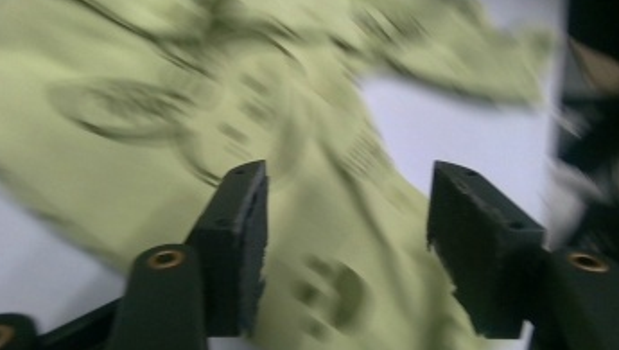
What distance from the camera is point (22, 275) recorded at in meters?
0.120

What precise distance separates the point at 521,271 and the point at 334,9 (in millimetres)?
174

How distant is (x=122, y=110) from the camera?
14.7cm

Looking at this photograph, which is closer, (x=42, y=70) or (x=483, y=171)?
(x=42, y=70)

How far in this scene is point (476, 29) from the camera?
0.836ft

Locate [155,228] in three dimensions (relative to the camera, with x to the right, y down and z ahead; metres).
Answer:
(-0.050, 0.017, 0.127)

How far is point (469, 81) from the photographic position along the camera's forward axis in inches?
8.95

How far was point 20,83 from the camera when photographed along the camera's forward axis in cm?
14.0

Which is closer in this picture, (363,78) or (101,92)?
(101,92)

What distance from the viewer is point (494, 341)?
159 millimetres

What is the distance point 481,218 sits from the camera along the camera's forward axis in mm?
77

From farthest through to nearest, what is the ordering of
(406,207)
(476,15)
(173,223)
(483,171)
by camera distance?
1. (476,15)
2. (483,171)
3. (406,207)
4. (173,223)

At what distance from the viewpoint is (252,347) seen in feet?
0.431

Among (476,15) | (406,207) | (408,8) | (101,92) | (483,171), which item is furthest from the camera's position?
(476,15)

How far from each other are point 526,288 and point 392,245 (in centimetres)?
8.9

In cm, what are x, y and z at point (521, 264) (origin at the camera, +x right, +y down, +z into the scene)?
(3.9, 1.6, 7.1)

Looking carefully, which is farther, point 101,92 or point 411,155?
point 411,155

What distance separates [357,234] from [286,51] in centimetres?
9.1

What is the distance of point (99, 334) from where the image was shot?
6.2 cm

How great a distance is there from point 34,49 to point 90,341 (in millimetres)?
133

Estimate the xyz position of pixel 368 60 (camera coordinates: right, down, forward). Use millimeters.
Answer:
(32, -61, 206)
